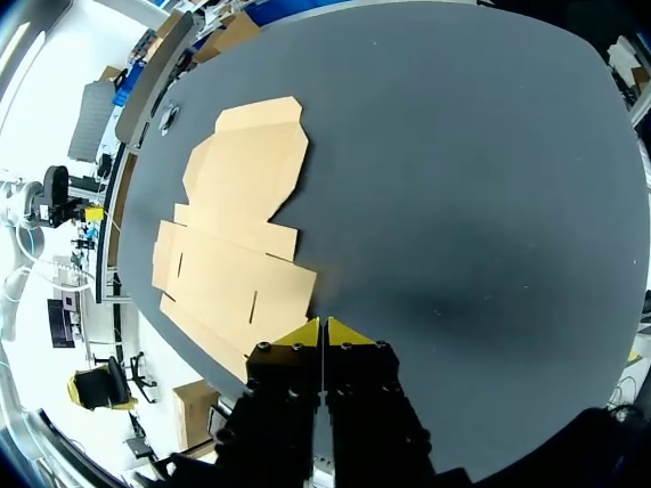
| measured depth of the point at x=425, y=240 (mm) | 206 |
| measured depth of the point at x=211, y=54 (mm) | 1350 |
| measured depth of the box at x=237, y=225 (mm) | 311 |
